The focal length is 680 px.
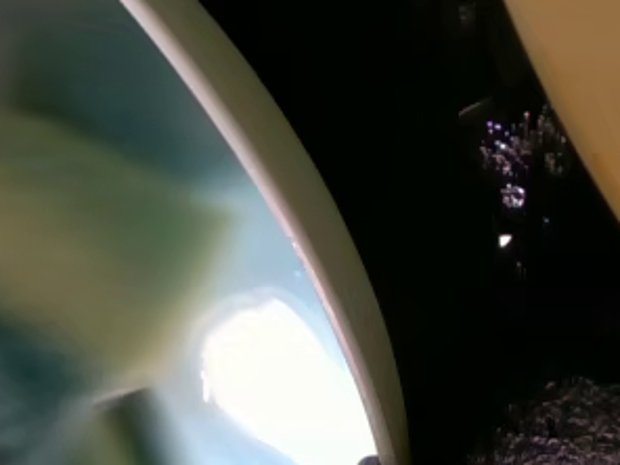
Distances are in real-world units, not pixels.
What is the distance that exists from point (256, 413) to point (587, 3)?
3.21 inches

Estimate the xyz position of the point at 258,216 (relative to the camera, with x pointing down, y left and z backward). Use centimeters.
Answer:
(-0.2, 0.7, -10.2)

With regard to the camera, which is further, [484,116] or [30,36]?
[30,36]

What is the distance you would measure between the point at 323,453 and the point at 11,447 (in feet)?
0.210

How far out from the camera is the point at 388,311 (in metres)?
0.096

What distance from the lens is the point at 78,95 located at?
0.361ft

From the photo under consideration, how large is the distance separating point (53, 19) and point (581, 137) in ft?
0.256

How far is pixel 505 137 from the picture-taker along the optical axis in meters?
0.076

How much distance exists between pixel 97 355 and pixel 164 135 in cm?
4.5

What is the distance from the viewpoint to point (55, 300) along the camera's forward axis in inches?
4.94

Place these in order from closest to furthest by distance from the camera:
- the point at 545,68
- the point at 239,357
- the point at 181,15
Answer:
1. the point at 545,68
2. the point at 181,15
3. the point at 239,357

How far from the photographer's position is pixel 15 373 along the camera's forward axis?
0.435 feet

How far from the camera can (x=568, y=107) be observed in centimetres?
7.2

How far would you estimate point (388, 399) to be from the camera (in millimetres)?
90

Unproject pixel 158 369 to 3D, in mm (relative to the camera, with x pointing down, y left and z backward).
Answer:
(24, 26, -122)

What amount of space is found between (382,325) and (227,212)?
1.16 inches

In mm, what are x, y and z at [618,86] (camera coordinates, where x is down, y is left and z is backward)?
(-15, -32, -68)

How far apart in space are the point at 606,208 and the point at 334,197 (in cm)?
3.6

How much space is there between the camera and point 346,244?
0.309 ft

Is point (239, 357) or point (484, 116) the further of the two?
point (239, 357)

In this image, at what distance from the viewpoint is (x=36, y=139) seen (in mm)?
117

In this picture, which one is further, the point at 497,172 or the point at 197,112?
the point at 197,112

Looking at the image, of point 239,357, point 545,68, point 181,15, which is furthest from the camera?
point 239,357
